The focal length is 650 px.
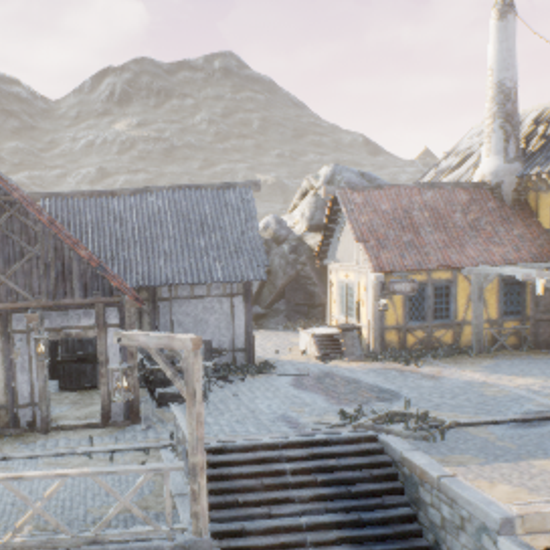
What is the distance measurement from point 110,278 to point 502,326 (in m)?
15.1

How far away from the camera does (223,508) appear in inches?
489

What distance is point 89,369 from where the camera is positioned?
18.4 m

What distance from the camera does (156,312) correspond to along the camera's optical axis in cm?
2016

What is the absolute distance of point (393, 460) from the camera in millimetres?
13835

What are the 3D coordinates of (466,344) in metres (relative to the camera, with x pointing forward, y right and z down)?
(23.55, 6.17, 2.45)

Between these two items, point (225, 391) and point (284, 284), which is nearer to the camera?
point (225, 391)

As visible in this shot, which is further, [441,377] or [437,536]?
[441,377]

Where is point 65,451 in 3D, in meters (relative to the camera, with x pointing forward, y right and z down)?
(12.74, -4.36, 3.71)

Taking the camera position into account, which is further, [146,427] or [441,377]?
[441,377]

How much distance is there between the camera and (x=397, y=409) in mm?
15692

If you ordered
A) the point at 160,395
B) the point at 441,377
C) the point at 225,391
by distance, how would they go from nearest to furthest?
the point at 160,395 → the point at 225,391 → the point at 441,377

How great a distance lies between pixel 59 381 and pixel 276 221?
17049 millimetres

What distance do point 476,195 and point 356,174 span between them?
9338mm

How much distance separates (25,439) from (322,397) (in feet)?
25.6

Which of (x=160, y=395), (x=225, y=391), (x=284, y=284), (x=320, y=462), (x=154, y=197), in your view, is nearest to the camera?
(x=320, y=462)

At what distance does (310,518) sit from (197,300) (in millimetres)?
9423

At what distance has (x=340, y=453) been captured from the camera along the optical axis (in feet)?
45.4

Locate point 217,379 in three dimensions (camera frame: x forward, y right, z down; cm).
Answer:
(1952, -183, 320)

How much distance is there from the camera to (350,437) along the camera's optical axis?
1417cm

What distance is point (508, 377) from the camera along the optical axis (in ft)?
65.1

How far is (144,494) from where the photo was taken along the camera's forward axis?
426 inches

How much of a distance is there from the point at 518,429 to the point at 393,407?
2.55 metres
